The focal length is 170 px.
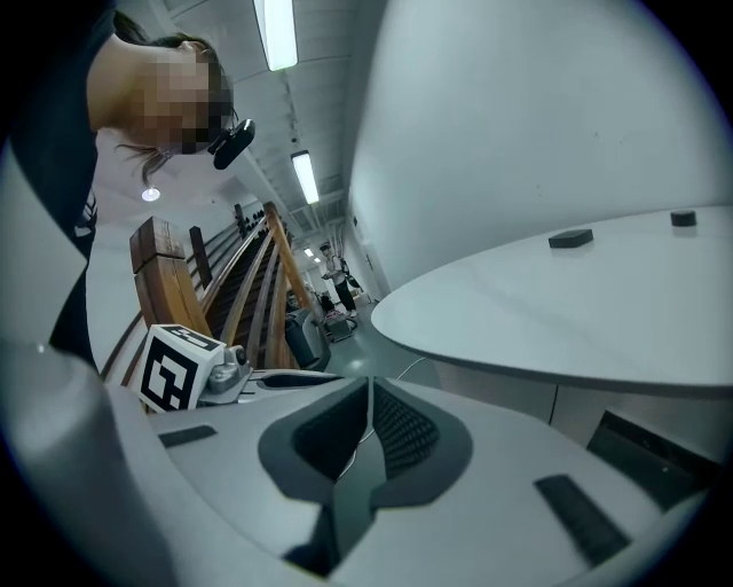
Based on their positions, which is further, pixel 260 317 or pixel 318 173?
pixel 318 173

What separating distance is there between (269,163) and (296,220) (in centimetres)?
179.2

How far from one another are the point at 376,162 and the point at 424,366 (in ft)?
6.156

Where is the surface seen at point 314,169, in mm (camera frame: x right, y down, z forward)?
(-837, -1875, 2252)

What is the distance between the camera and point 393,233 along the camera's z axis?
69.66 inches

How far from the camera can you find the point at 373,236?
2.450 meters

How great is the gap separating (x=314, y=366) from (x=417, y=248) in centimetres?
160.1

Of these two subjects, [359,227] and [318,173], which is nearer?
[318,173]

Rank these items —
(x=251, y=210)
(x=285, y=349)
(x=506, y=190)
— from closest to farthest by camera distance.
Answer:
(x=506, y=190)
(x=285, y=349)
(x=251, y=210)

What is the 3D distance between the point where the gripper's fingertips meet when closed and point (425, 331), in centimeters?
9.6

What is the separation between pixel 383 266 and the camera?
8.790ft

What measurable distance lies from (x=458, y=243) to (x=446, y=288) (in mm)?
783

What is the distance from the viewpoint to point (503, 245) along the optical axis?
0.471 metres

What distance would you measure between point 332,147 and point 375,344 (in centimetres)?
274.9

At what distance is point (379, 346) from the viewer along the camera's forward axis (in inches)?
80.76

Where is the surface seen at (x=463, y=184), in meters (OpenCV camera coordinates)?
(0.454, -0.514, 0.685)

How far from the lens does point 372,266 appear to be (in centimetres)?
334.7

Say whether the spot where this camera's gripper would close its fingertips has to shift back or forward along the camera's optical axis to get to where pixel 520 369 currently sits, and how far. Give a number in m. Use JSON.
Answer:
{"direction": "back", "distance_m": 0.031}

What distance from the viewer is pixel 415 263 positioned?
158.9 centimetres

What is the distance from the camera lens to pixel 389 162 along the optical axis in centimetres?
119.1

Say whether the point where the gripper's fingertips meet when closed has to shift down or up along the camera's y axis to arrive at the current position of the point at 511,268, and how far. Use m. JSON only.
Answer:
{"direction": "up", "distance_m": 0.091}

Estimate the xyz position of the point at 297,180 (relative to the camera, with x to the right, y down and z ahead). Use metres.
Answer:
(-1.154, -1.780, 2.371)

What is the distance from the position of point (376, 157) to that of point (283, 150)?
1.268m

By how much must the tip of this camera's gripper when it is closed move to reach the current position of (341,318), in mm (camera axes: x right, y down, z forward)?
(-426, 387, 2611)

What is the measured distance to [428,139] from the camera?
0.717m

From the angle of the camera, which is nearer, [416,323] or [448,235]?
[416,323]

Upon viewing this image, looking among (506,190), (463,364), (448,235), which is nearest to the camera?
(463,364)
